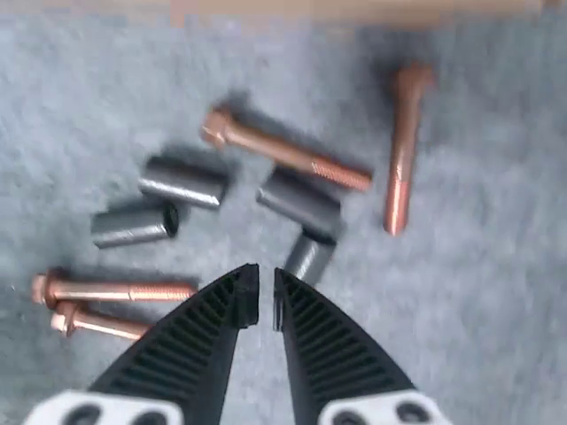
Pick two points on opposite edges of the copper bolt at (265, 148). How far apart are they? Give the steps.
Actual size ≈ 6.8 cm
Edge pixels: (205, 122), (354, 188)
Size in the image = √((354 - 205)² + (188 - 122)²) = 163 px
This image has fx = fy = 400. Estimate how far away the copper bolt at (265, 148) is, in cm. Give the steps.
Depth = focal length · actual size / size in the image = 400 · 6.8 / 163 = 16.7 cm
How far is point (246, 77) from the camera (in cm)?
16.6
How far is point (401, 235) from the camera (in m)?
0.187
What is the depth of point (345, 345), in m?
0.096
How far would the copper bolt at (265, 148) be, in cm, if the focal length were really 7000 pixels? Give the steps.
Depth = focal length · actual size / size in the image = 7000 · 6.8 / 163 = 292.0 cm
